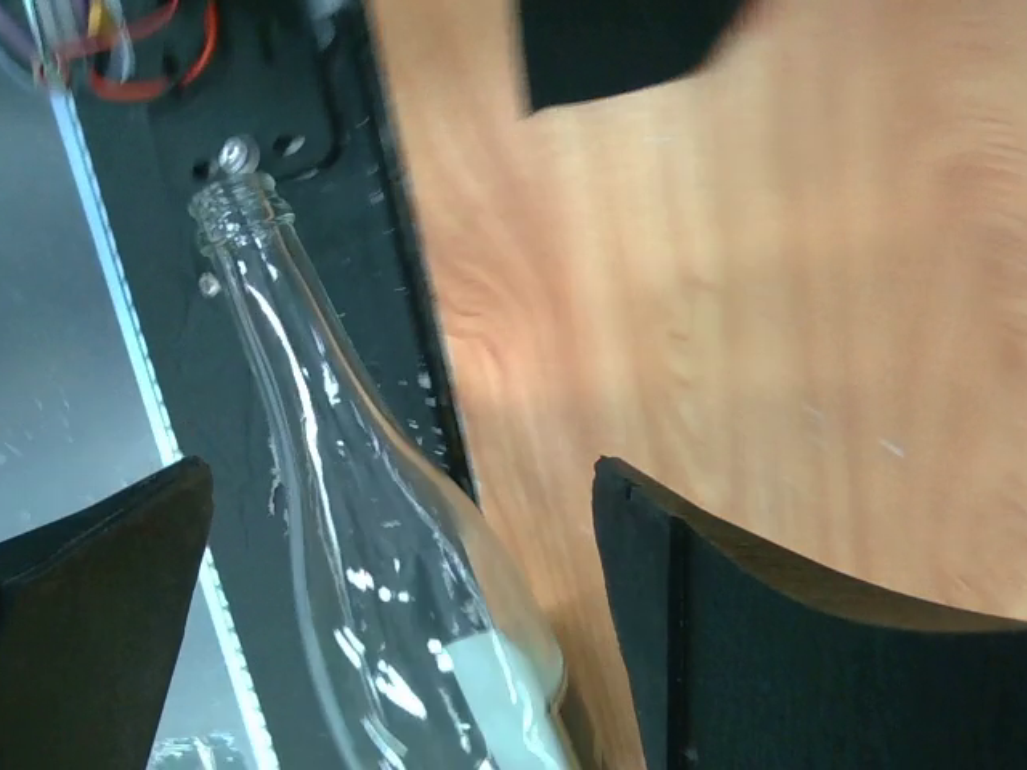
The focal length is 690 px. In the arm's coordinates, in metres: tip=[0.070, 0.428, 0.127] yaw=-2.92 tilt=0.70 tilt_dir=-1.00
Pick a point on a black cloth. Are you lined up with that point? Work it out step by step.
Black cloth: at (607, 47)
Spot straight below the gripper: (495, 372)
Offset right in the picture ≈ 0.034 m
Offset up in the picture ≈ 0.105 m
Picture right, in the arm's axes = (cos(yaw), sin(yaw)) = (cos(-2.92), sin(-2.92)) = (-0.976, -0.220)
Picture up, in the arm's axes = (-sin(yaw), cos(yaw)) = (0.220, -0.976)
Move = offset right * picture right + offset up * picture up = 0.034 * (-0.976, -0.220) + 0.105 * (0.220, -0.976) = (-0.010, -0.110) m
Target = tip + move = (0.070, 0.428) + (-0.010, -0.110) = (0.060, 0.318) m
Distance to move = sqrt((-0.010)^2 + (-0.110)^2) = 0.110 m
Lined up (within 0.02 m)? 0.110 >= 0.02, so no
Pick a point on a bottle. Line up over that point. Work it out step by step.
Bottle: at (437, 672)
Spot straight below the gripper: (495, 372)
Offset right in the picture ≈ -0.020 m
Offset up in the picture ≈ -0.125 m
Picture right, in the arm's axes = (cos(yaw), sin(yaw)) = (cos(-2.92), sin(-2.92)) = (-0.976, -0.220)
Picture up, in the arm's axes = (-sin(yaw), cos(yaw)) = (0.220, -0.976)
Move = offset right * picture right + offset up * picture up = -0.020 * (-0.976, -0.220) + (-0.125) * (0.220, -0.976) = (-0.008, 0.126) m
Target = tip + move = (0.070, 0.428) + (-0.008, 0.126) = (0.062, 0.554) m
Distance to move = sqrt((-0.008)^2 + 0.126^2) = 0.126 m
Lined up already (within 0.02 m)? 0.126 >= 0.02, so no
